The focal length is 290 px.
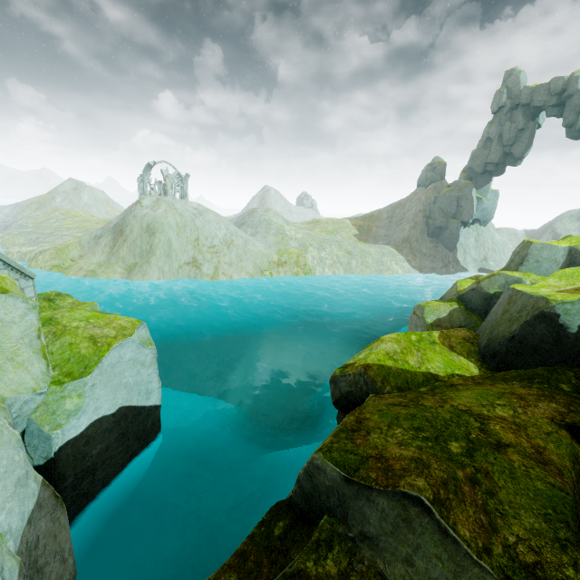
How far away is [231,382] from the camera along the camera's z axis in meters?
26.2

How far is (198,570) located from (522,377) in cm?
1125

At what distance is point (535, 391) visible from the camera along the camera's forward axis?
21.1 ft

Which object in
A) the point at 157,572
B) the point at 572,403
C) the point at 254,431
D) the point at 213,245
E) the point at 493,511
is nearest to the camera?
the point at 493,511

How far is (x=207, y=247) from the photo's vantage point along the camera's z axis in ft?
113

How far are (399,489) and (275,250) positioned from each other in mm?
36238

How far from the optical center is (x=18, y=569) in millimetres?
3939

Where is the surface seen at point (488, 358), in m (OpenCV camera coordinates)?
(6.70, 2.30, 9.77)

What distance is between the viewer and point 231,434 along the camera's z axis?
48.5 ft

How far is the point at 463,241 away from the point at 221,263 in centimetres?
4205

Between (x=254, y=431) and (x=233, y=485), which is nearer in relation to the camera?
(x=233, y=485)

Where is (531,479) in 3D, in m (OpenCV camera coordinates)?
(3.43, 2.70, 4.12)

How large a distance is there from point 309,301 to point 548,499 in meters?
32.1

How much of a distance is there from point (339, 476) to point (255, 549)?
3210 millimetres

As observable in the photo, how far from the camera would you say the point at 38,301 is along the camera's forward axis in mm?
10805

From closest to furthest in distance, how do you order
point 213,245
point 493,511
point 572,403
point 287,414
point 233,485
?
point 493,511 < point 572,403 < point 233,485 < point 287,414 < point 213,245

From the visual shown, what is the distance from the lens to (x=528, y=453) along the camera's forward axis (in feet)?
15.0

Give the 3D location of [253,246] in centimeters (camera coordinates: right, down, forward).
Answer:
(-473, -566, 3734)

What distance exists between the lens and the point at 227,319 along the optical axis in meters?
29.7

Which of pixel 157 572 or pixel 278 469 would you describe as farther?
pixel 278 469

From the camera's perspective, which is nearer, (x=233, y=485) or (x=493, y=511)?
(x=493, y=511)

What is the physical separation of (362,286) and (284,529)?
35773 mm

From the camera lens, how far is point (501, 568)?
3.26 m
